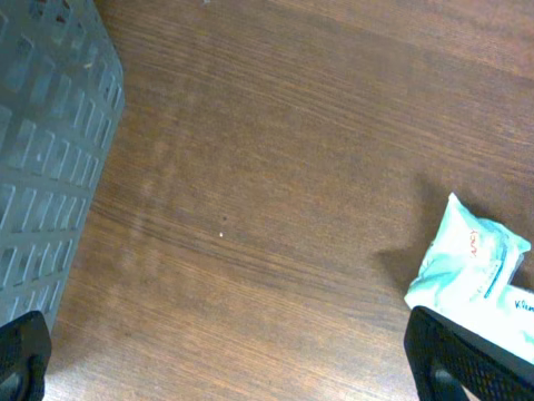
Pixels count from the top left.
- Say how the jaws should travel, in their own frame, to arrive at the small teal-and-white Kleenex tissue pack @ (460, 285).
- 19.4 cm right / 12.5 cm down / 17.1 cm forward
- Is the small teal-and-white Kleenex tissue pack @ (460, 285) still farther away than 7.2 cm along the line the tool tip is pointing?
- yes
